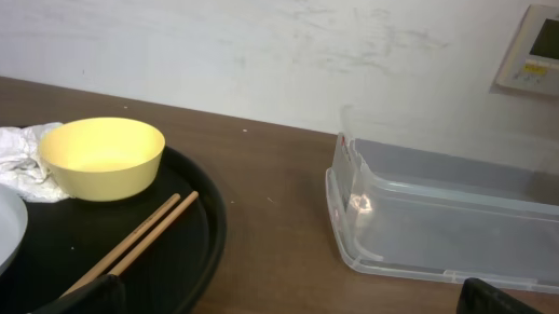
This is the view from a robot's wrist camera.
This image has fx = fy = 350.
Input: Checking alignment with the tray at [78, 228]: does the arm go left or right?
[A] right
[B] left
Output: B
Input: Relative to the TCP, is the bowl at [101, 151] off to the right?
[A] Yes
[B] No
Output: B
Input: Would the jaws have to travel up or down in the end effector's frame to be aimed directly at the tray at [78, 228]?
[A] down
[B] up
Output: A
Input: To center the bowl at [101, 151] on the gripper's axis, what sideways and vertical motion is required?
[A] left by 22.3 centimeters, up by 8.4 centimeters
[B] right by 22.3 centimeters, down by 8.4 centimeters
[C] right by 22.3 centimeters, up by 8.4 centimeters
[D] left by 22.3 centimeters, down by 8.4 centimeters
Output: D
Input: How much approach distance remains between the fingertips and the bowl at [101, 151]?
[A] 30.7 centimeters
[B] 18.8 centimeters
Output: A
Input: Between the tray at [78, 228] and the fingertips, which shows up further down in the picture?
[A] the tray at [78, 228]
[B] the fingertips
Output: B
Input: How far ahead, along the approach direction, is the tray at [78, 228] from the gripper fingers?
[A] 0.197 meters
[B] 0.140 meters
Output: A
